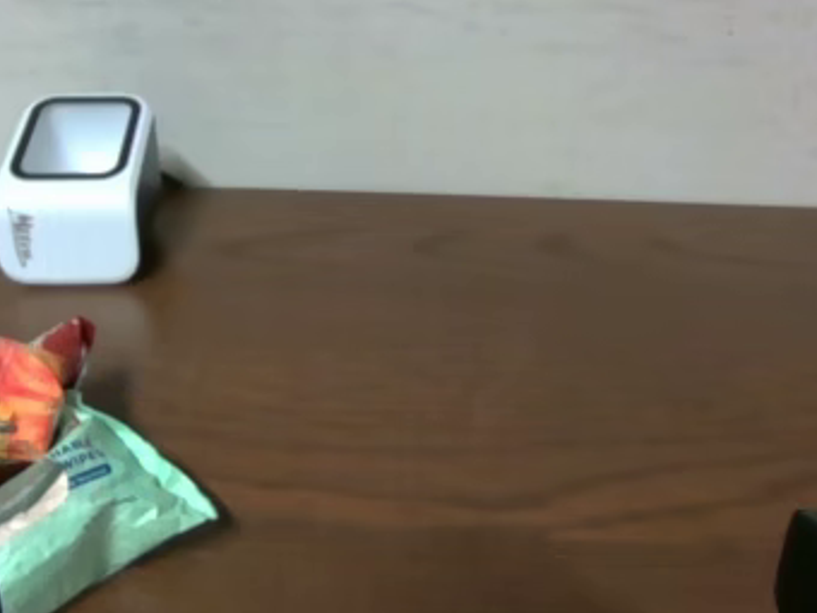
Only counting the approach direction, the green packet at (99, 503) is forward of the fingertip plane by 15.0 cm.
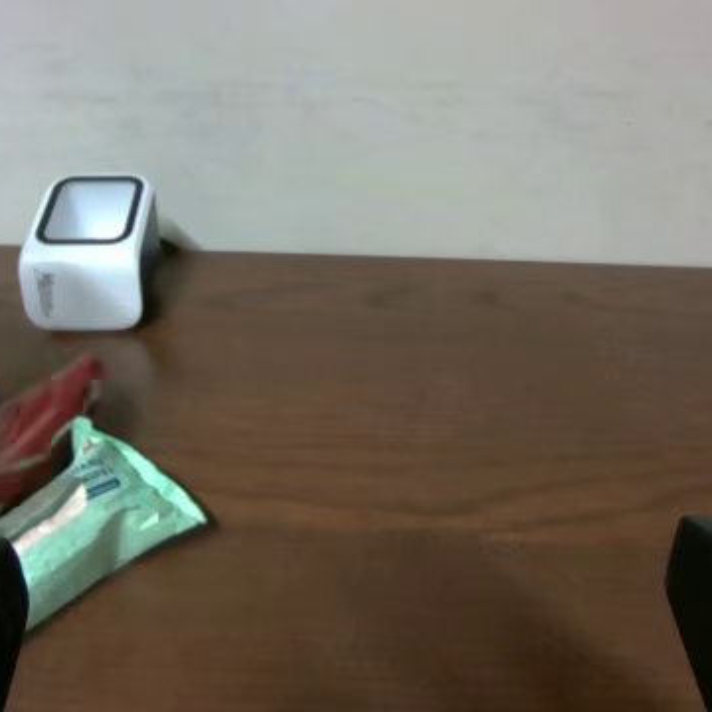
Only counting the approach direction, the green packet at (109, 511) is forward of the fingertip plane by 15.0 cm.
